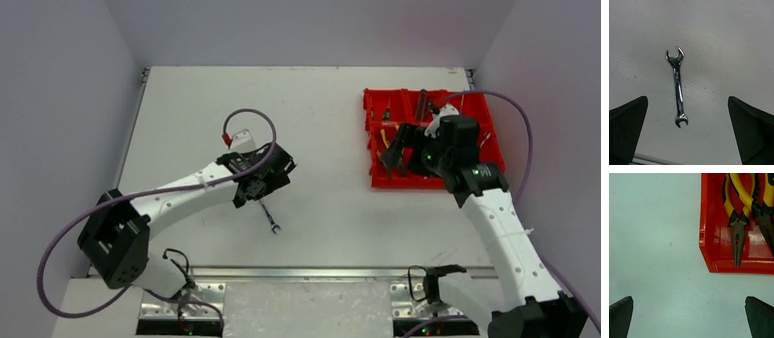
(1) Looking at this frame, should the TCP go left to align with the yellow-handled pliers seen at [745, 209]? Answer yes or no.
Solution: no
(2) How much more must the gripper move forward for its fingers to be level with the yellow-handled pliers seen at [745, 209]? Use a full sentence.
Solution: Moving straight along its axis, the tool tip reaches the level of the yellow-handled pliers seen at [745, 209] after 0.177 m.
